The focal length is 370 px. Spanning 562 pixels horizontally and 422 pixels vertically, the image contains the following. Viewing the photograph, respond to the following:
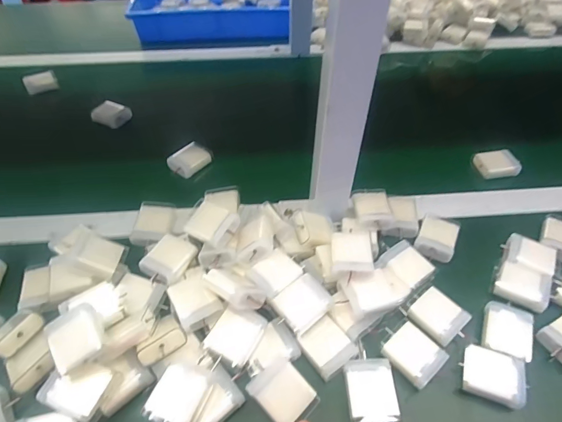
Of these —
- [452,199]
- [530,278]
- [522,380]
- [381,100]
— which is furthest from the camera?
[381,100]

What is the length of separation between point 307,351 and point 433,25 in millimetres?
707

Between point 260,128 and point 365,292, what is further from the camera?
point 260,128

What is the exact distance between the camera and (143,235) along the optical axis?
434 mm

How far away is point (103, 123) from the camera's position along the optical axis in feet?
1.951

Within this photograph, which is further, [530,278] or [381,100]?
[381,100]

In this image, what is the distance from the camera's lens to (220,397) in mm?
313

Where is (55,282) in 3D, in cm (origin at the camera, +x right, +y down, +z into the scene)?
(-22.5, 7.2, 37.5)

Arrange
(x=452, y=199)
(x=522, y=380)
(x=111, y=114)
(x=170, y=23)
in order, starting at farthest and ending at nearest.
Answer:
1. (x=170, y=23)
2. (x=111, y=114)
3. (x=452, y=199)
4. (x=522, y=380)

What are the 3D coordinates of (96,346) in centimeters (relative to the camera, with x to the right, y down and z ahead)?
(-15.5, 11.5, 31.6)

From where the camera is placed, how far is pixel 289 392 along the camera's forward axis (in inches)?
12.45

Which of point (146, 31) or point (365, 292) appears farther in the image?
point (146, 31)

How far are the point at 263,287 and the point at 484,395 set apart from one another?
0.713 ft

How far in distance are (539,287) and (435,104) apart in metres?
1.126

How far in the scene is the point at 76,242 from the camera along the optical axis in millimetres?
372

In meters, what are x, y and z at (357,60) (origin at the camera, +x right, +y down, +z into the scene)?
(0.063, -0.123, 0.304)

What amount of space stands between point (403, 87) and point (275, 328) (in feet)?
3.858

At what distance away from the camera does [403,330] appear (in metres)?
0.359

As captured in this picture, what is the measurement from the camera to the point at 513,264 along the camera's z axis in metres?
0.404

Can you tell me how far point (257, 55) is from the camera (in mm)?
772

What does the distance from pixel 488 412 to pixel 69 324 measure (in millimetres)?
375

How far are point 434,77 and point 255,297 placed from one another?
1.217 meters

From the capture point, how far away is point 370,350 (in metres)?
0.358
